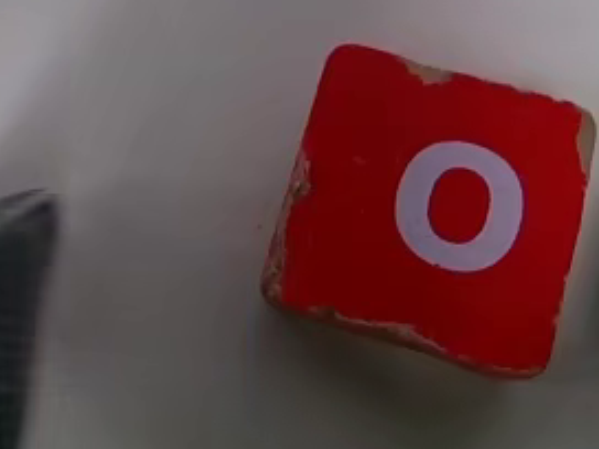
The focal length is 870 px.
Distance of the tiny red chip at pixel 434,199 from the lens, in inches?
3.7 in
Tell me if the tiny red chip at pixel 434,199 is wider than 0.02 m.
yes
